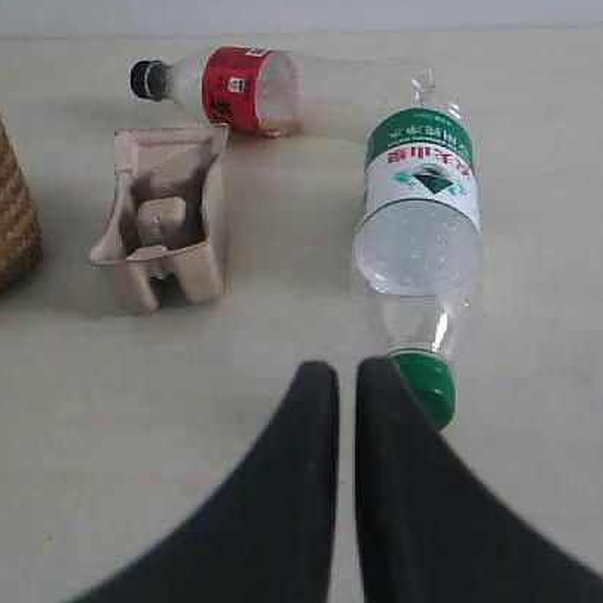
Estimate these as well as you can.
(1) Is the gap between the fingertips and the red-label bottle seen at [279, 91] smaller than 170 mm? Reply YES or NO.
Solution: NO
